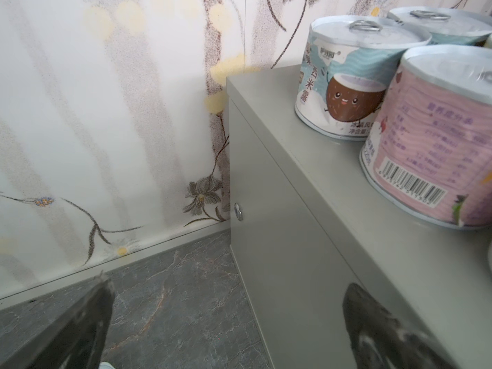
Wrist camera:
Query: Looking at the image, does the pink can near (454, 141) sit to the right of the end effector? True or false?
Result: True.
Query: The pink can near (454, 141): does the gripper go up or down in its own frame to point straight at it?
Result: Up.
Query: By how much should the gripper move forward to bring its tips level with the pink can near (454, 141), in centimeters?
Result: 3.1 cm.
